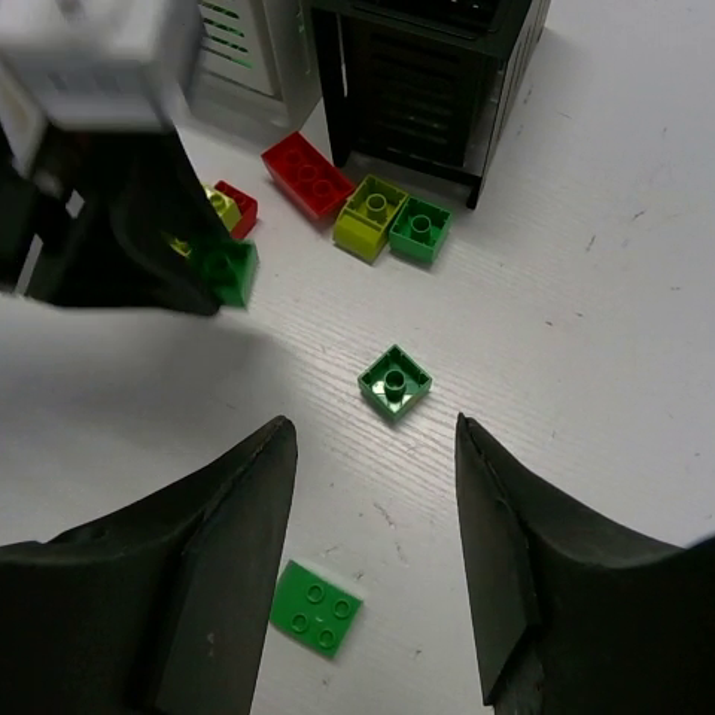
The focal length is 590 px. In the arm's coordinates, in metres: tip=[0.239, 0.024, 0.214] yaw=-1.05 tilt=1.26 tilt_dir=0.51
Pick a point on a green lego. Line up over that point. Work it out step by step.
Green lego: at (315, 611)
Spot straight below the gripper: (380, 522)
Error right in the image ≈ -0.033 m
Error up in the image ≈ -0.048 m
Image right, in the arm's axes = (cos(yaw), sin(yaw)) = (cos(-1.05), sin(-1.05)) = (0.498, -0.867)
Image up, in the arm's axes = (-sin(yaw), cos(yaw)) = (0.867, 0.498)
Move = error right × image right + error up × image up = -0.033 × (0.498, -0.867) + (-0.048) × (0.867, 0.498) = (-0.058, 0.005) m
Target = tip + move = (0.239, 0.024) + (-0.058, 0.005) = (0.181, 0.029) m
Length of the move = √((-0.058)² + 0.005²) = 0.058 m
Lined up already (within 0.02 m)? 0.058 ≥ 0.02, so no
